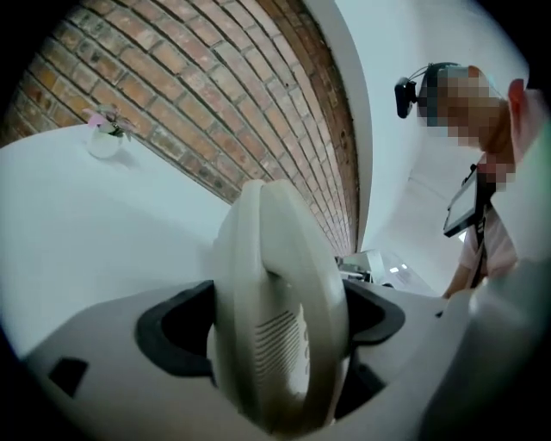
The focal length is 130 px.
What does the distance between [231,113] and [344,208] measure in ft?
3.410

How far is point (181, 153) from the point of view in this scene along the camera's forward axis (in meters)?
0.291

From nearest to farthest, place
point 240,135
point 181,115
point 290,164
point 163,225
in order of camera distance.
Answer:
1. point 163,225
2. point 181,115
3. point 240,135
4. point 290,164

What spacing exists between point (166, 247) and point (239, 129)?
0.365 metres

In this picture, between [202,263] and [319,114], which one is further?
[319,114]

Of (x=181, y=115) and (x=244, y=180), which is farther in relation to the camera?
(x=244, y=180)

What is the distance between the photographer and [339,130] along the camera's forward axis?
0.518m

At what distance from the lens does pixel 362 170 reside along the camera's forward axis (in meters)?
0.706

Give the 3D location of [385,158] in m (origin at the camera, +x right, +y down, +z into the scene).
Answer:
(0.701, -0.389, 0.645)

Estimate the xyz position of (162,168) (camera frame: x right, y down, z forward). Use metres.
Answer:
(-0.292, -0.131, 0.258)

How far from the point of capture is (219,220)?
37.5 cm

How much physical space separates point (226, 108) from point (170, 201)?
28.9 centimetres

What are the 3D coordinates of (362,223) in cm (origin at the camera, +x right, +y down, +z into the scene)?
(99.1, 4.8, 134.1)

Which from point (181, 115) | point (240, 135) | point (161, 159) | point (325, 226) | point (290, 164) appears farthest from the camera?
point (325, 226)

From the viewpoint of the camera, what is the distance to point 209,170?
1.195 feet

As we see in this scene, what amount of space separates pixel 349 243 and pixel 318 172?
165.2 centimetres

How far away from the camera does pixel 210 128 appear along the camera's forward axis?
0.968ft

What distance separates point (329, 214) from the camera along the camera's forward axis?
0.925 meters

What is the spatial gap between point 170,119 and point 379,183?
1184 millimetres

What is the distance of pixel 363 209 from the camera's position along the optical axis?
1.078 meters

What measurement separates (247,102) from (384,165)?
2.960 feet

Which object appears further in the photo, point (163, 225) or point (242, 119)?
point (242, 119)

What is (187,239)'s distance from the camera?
25.3cm
